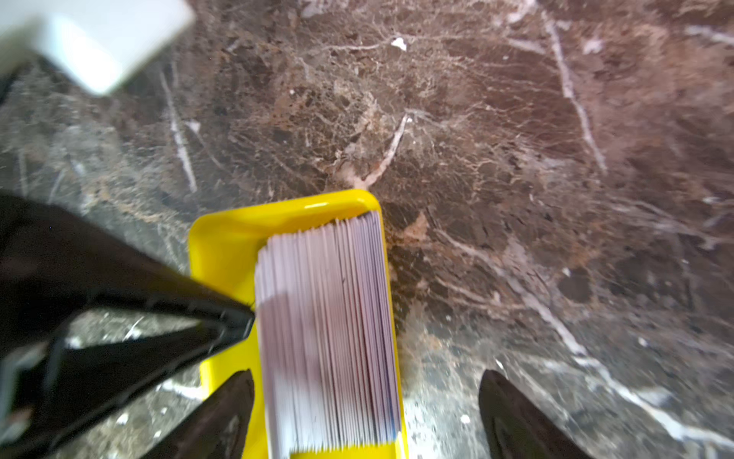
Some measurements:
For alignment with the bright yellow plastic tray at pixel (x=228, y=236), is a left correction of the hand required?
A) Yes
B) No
A
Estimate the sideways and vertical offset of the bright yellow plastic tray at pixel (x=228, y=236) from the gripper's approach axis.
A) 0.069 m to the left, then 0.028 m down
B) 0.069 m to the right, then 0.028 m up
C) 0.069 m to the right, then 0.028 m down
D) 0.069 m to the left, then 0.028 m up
D
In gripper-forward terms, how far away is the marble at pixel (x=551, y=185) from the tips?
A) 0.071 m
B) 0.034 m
A
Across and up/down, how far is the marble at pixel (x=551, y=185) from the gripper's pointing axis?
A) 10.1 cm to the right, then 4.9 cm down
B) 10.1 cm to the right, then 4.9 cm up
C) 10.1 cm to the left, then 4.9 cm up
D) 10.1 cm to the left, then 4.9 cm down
B
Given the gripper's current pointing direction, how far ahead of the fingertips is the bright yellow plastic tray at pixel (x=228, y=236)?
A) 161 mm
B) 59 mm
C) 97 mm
B
